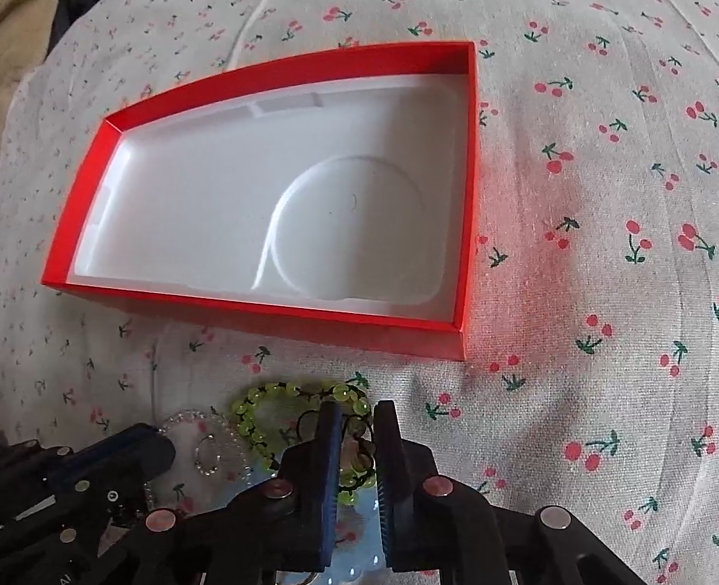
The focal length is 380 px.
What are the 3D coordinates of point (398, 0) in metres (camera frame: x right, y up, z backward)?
(0.022, 0.169, -0.172)

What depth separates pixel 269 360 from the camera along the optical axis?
0.15 meters

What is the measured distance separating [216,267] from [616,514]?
16.3 centimetres

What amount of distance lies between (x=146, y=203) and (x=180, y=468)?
12.2cm

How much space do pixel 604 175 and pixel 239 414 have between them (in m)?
0.18

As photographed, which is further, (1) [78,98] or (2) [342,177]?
(1) [78,98]

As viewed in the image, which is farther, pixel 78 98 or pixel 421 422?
pixel 78 98

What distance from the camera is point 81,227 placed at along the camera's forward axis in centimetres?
15.0

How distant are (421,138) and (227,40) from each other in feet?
0.68

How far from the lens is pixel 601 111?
5.14 inches

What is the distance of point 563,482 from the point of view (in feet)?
0.33

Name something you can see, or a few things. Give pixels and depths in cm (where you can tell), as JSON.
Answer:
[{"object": "green bracelet", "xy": [270, 403]}, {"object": "white liner", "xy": [221, 206], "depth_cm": 13.6}]

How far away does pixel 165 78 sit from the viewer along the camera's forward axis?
233 mm

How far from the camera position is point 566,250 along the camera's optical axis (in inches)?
4.82

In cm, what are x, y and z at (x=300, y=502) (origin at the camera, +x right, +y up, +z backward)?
(-1.2, -4.3, -7.0)

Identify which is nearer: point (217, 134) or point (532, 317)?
point (532, 317)

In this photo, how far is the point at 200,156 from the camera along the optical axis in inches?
5.79

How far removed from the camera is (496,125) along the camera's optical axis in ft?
0.48
